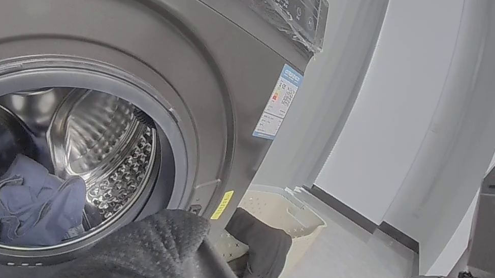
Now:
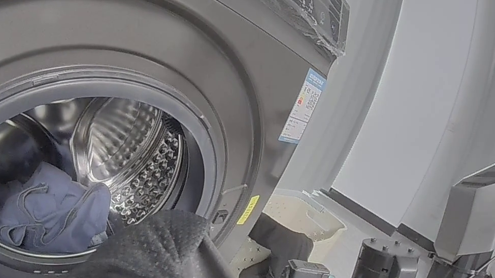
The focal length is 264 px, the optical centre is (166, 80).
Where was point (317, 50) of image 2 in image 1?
[292, 46]
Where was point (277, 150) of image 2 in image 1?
[254, 145]
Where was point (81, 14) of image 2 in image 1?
[46, 4]
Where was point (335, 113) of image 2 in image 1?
[318, 111]
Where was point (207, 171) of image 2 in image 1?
[178, 165]
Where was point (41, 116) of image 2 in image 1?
[18, 108]
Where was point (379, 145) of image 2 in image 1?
[362, 144]
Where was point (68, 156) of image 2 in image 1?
[46, 149]
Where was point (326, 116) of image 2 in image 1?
[309, 114]
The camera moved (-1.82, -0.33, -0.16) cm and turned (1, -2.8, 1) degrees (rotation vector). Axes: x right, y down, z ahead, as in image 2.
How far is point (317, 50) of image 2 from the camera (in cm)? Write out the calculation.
In image 1: (292, 46)
Lens distortion: too large to triangulate
Depth: about 33.8 cm
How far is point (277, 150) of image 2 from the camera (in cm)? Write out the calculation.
In image 1: (254, 145)
Lens distortion: too large to triangulate
Depth: about 36.2 cm
